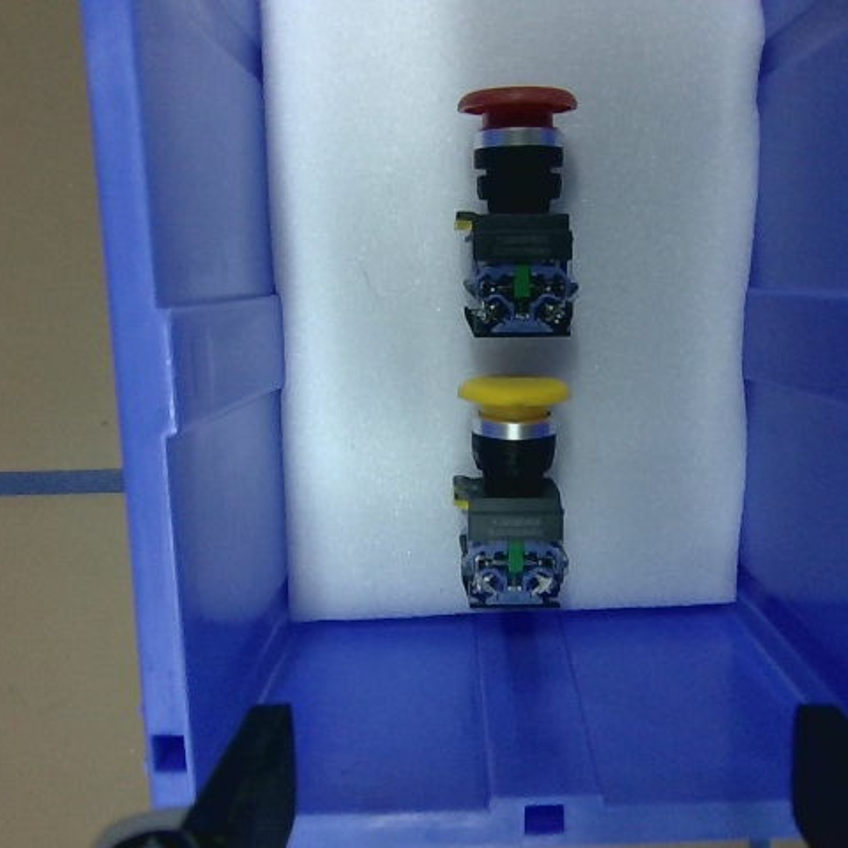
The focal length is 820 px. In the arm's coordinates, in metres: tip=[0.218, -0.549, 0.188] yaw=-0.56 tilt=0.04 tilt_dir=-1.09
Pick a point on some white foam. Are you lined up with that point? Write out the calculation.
White foam: pixel (366, 75)
Where the gripper would land: (513, 549)
Error right in the image ≈ -0.047 m
Error up in the image ≈ 0.162 m
Image right, in the arm's axes = (cos(yaw), sin(yaw)) = (cos(-0.56), sin(-0.56)) = (0.847, -0.531)
Image up, in the arm's axes = (-sin(yaw), cos(yaw)) = (0.531, 0.847)
Move = error right × image right + error up × image up = -0.047 × (0.847, -0.531) + 0.162 × (0.531, 0.847) = (0.046, 0.162) m
Goal = tip + move = (0.218, -0.549) + (0.046, 0.162) = (0.264, -0.387) m
Distance to move = √(0.046² + 0.162²) = 0.168 m
Lined up (within 0.02 m)? 0.168 ≥ 0.02, so no
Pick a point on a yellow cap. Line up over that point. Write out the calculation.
Yellow cap: pixel (507, 398)
Where the gripper would land: (513, 549)
Error right in the image ≈ -0.002 m
Error up in the image ≈ 0.052 m
Image right, in the arm's axes = (cos(yaw), sin(yaw)) = (cos(-0.56), sin(-0.56)) = (0.847, -0.531)
Image up, in the arm's axes = (-sin(yaw), cos(yaw)) = (0.531, 0.847)
Move = error right × image right + error up × image up = -0.002 × (0.847, -0.531) + 0.052 × (0.531, 0.847) = (0.026, 0.045) m
Goal = tip + move = (0.218, -0.549) + (0.026, 0.045) = (0.244, -0.504) m
Distance to move = √(0.026² + 0.045²) = 0.052 m
Lined up before moving (within 0.02 m)? 0.052 ≥ 0.02, so no
